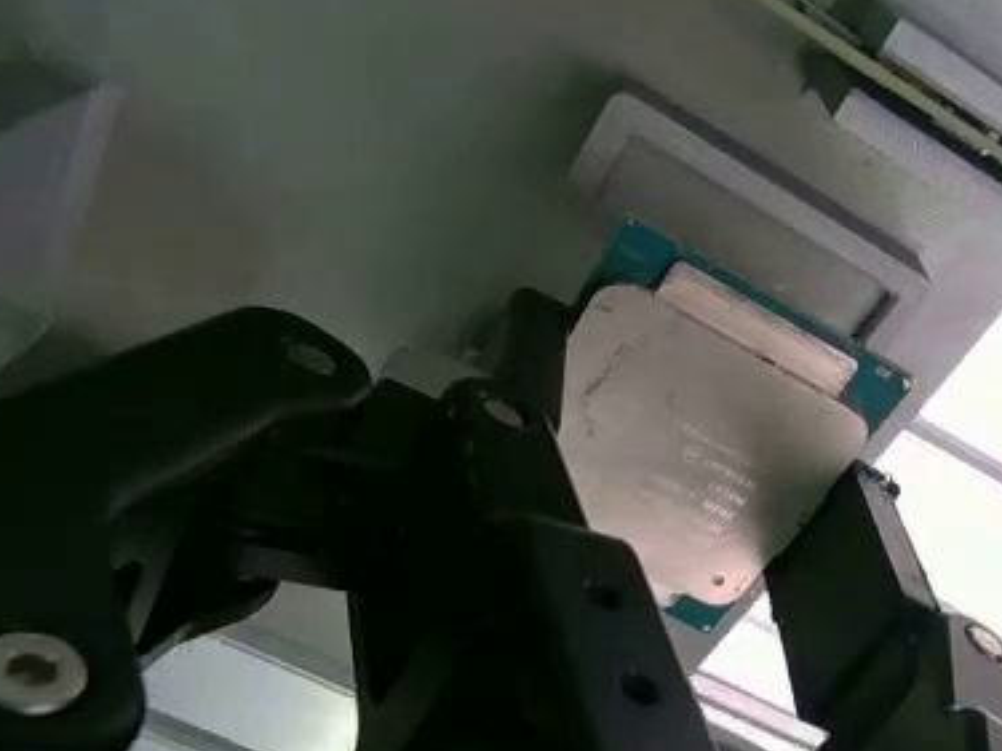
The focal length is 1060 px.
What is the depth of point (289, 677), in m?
0.240
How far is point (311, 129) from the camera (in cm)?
16.7
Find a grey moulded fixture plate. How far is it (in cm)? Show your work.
Pixel: (655, 164)
Opposite edges: (592, 135), (919, 306)
Apparent size = sqrt((919 - 592)**2 + (306 - 135)**2) = 369 px
Actual size ~ 5.7 cm
Distance = focal length * actual size / apparent size = 1060 * 5.7 / 369 = 16.4 cm
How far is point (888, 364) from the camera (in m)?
0.143
